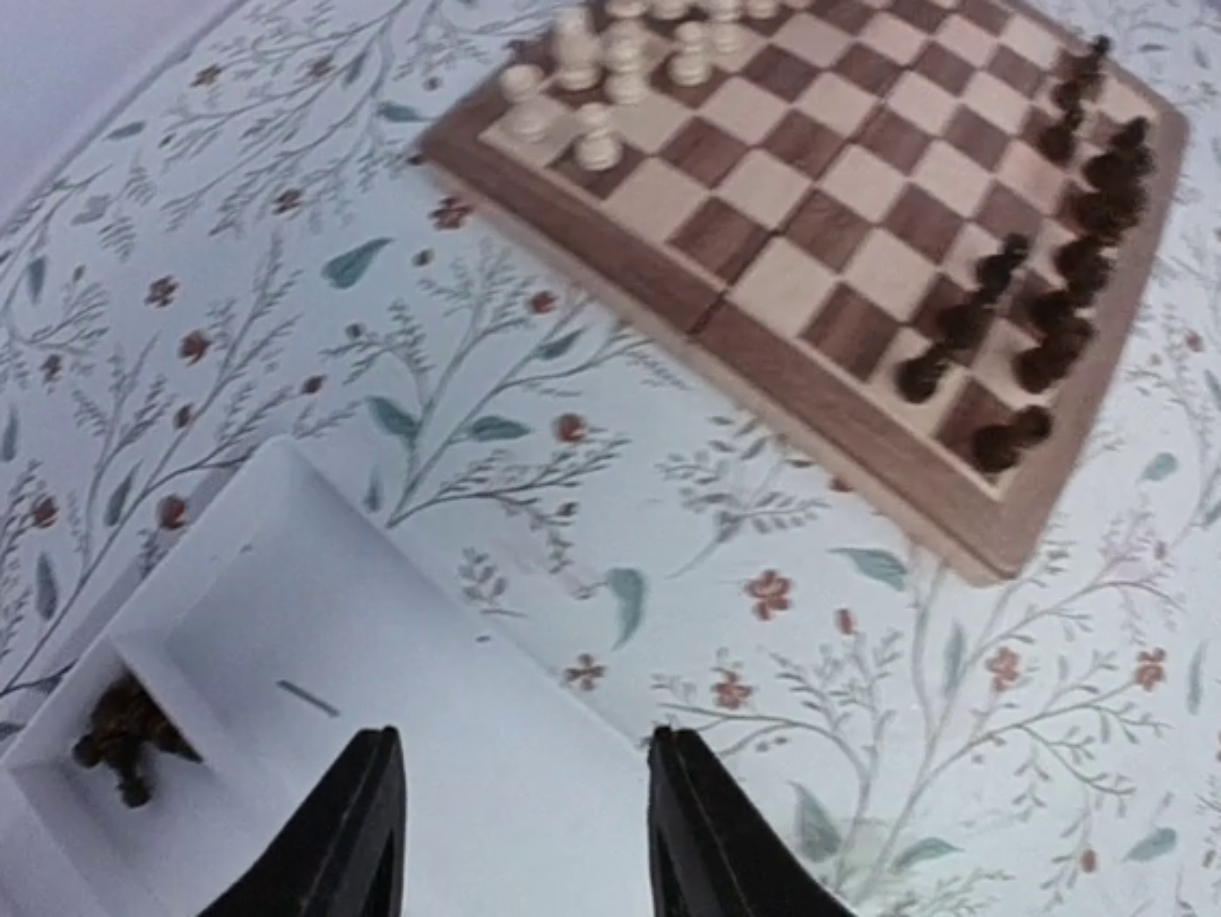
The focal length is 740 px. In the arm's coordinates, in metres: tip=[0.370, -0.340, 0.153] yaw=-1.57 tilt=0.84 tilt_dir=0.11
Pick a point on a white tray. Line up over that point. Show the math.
White tray: at (283, 587)
Going straight down, the gripper lands at: (580, 711)
Offset right in the image ≈ -0.108 m
Offset up in the image ≈ 0.041 m
Image right, in the arm's axes = (cos(yaw), sin(yaw)) = (cos(-1.57), sin(-1.57)) = (0.001, -1.000)
Image up, in the arm's axes = (-sin(yaw), cos(yaw)) = (1.000, 0.001)
Move = offset right * image right + offset up * image up = -0.108 * (0.001, -1.000) + 0.041 * (1.000, 0.001) = (0.041, 0.108) m
Goal = tip + move = (0.370, -0.340) + (0.041, 0.108) = (0.411, -0.232) m
Distance to move = sqrt(0.041^2 + 0.108^2) = 0.116 m
Lined up already (within 0.02 m)? 0.116 >= 0.02, so no
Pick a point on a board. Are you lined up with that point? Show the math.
Board: at (797, 206)
Going straight down, the gripper lands at: (580, 711)
Offset right in the image ≈ 0.089 m
Offset up in the image ≈ 0.177 m
Image right, in the arm's axes = (cos(yaw), sin(yaw)) = (cos(-1.57), sin(-1.57)) = (0.001, -1.000)
Image up, in the arm's axes = (-sin(yaw), cos(yaw)) = (1.000, 0.001)
Move = offset right * image right + offset up * image up = 0.089 * (0.001, -1.000) + 0.177 * (1.000, 0.001) = (0.177, -0.089) m
Goal = tip + move = (0.370, -0.340) + (0.177, -0.089) = (0.547, -0.429) m
Distance to move = sqrt(0.177^2 + (-0.089)^2) = 0.198 m
Lined up (within 0.02 m)? 0.198 >= 0.02, so no
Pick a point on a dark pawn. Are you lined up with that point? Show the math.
Dark pawn: at (997, 443)
Going straight down, the gripper lands at: (580, 711)
Offset right in the image ≈ 0.144 m
Offset up in the image ≈ 0.076 m
Image right, in the arm's axes = (cos(yaw), sin(yaw)) = (cos(-1.57), sin(-1.57)) = (0.001, -1.000)
Image up, in the arm's axes = (-sin(yaw), cos(yaw)) = (1.000, 0.001)
Move = offset right * image right + offset up * image up = 0.144 * (0.001, -1.000) + 0.076 * (1.000, 0.001) = (0.076, -0.144) m
Goal = tip + move = (0.370, -0.340) + (0.076, -0.144) = (0.446, -0.484) m
Distance to move = sqrt(0.076^2 + (-0.144)^2) = 0.163 m
Lined up (within 0.02 m)? 0.163 >= 0.02, so no
